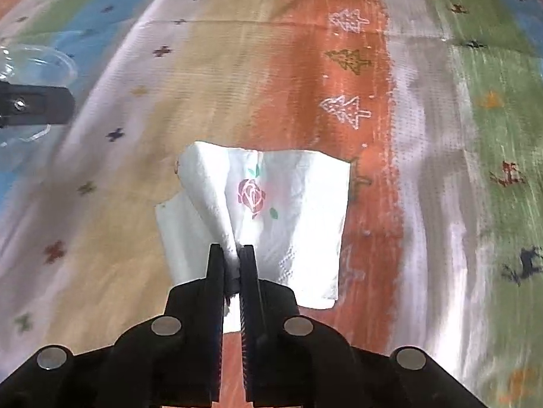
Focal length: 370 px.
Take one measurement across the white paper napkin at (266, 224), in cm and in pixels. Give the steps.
Real span ≈ 7.7 cm
Edges: (156, 213), (342, 233)
Span in the image = √((342 − 156)² + (233 − 213)²) = 187 px
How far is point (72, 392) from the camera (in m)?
0.060
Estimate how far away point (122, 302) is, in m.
0.218
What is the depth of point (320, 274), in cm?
13.9
